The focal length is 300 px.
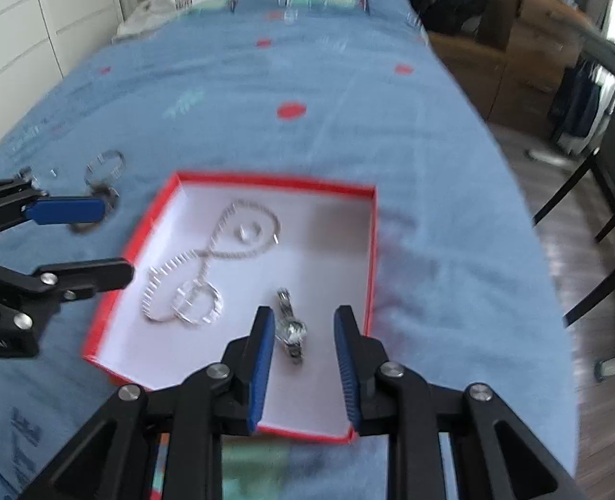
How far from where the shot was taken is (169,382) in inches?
7.75

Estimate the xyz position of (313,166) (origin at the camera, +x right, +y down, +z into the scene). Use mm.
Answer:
(7, -92, 317)

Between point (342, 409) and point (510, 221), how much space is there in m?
0.27

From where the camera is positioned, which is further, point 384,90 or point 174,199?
point 384,90

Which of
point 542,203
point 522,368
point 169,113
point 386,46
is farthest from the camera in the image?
point 542,203

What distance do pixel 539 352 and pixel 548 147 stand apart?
5.421 feet

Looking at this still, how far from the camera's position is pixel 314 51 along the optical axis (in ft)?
1.82

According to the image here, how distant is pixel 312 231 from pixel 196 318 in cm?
12.8

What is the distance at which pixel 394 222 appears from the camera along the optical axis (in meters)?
0.27

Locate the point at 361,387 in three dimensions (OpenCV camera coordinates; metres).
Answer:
(0.015, 0.038, 0.074)

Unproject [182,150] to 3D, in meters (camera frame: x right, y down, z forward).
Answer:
(-0.166, -0.131, 0.354)

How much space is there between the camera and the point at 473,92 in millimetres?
1164

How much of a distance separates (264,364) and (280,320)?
0.441 ft

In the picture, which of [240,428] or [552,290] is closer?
[240,428]

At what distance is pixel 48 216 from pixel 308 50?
63.5cm

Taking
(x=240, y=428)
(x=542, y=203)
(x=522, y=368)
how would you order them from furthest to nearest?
(x=542, y=203), (x=522, y=368), (x=240, y=428)

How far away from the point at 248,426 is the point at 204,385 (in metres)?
0.02

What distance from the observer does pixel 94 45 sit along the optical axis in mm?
1117

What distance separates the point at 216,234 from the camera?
276 mm

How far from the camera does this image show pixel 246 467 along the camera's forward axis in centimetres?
15.8

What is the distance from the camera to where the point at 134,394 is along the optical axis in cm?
6.4

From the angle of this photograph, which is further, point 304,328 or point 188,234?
point 188,234

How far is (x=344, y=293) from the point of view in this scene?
23.2 centimetres
